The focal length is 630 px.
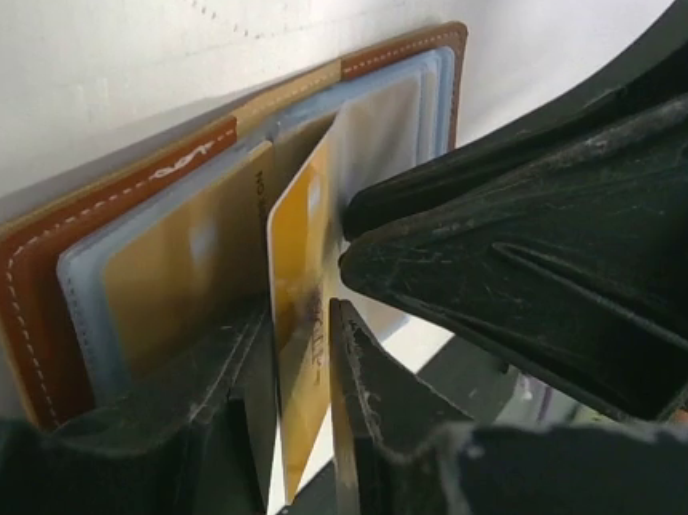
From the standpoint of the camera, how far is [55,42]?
0.320 ft

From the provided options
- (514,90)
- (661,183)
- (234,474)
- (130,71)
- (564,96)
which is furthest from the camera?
(514,90)

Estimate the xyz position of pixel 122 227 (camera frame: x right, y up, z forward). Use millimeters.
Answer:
(-40, 5, 110)

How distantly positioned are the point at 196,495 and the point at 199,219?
71mm

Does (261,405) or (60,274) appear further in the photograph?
(261,405)

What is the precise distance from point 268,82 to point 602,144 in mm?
75

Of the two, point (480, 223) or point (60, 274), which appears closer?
point (60, 274)

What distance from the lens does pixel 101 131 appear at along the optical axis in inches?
4.36

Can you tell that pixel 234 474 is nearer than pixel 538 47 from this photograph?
Yes

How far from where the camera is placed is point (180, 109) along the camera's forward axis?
124mm

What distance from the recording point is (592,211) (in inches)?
5.52

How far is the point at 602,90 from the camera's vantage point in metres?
0.156

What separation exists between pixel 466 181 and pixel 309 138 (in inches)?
1.67

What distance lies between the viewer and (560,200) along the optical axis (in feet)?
0.454

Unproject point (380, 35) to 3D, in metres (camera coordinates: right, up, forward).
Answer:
(0.010, 0.061, 0.170)

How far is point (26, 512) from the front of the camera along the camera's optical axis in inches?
1.40

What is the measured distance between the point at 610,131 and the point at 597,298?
39 mm

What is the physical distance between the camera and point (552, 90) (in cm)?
30.2

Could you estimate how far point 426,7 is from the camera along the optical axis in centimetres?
18.4

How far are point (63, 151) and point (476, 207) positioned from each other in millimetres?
87

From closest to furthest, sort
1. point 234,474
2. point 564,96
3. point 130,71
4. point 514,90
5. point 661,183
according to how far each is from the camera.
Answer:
point 234,474, point 130,71, point 661,183, point 564,96, point 514,90

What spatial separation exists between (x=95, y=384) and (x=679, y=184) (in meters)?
0.126

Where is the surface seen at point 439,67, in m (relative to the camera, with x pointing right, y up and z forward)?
(0.029, 0.057, 0.188)
